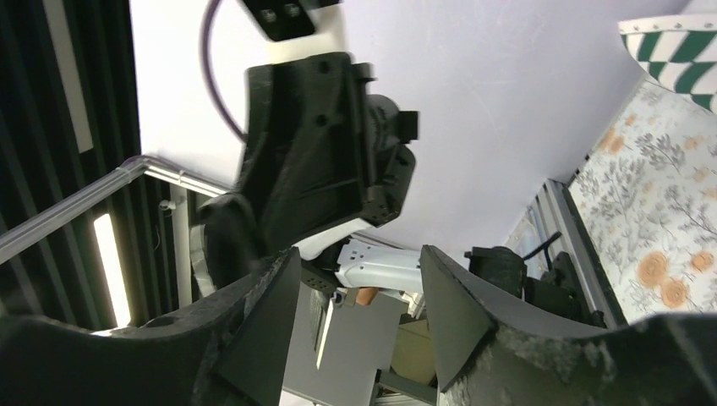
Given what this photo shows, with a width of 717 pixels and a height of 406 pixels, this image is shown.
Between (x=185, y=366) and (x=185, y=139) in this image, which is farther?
(x=185, y=139)

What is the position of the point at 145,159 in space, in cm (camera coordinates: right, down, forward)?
(-54.8, -12.1, 92.1)

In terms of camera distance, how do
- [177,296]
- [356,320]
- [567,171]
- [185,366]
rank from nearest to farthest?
[185,366] < [567,171] < [356,320] < [177,296]

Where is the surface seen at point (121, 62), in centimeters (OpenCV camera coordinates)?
(-136.9, -82.5, 205.8)

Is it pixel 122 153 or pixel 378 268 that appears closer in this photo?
pixel 378 268

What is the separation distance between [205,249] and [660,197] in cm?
47.4

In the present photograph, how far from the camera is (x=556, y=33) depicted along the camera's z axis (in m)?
0.59

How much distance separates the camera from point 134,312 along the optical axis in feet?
10.12

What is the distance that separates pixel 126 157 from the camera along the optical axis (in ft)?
7.72

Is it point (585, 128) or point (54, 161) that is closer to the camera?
point (585, 128)

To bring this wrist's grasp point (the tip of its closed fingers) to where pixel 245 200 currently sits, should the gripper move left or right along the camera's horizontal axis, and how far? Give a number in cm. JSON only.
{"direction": "left", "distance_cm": 5.8}

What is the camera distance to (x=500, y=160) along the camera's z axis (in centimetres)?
72.7

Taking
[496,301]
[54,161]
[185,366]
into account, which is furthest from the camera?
[54,161]

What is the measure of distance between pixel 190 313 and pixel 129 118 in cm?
267.3

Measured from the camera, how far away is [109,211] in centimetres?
241.5

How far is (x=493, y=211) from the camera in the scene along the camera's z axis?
0.80 metres

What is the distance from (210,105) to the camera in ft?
2.67

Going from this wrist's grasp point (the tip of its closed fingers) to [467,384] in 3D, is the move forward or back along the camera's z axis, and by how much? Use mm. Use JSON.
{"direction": "back", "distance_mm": 65}

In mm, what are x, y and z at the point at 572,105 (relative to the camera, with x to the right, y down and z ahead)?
(372, -180, 640)

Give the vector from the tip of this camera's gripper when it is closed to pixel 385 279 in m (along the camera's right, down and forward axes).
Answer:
(0.035, 0.084, 0.367)

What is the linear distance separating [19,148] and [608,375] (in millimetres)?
2392

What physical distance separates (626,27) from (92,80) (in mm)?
2335

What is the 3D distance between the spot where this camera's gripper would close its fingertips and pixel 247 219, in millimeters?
62

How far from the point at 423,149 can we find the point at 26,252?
2299 millimetres

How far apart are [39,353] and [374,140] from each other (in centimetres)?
22.9

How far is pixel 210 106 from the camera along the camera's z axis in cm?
81.6

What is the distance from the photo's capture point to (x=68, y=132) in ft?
6.22
